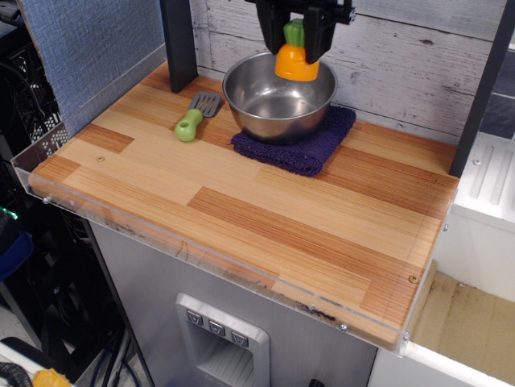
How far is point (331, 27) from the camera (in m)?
0.408
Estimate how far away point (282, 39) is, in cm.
44.1
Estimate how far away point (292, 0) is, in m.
0.400
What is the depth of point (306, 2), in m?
0.393
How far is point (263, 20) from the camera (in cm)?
41.7
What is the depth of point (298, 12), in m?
0.401
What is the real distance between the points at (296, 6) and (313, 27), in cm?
2.5
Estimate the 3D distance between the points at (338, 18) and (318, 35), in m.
0.020
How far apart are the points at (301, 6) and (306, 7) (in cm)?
0.5
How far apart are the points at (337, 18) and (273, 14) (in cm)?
6.2
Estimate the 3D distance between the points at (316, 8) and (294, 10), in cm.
3.0
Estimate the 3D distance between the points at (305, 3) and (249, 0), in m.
0.059
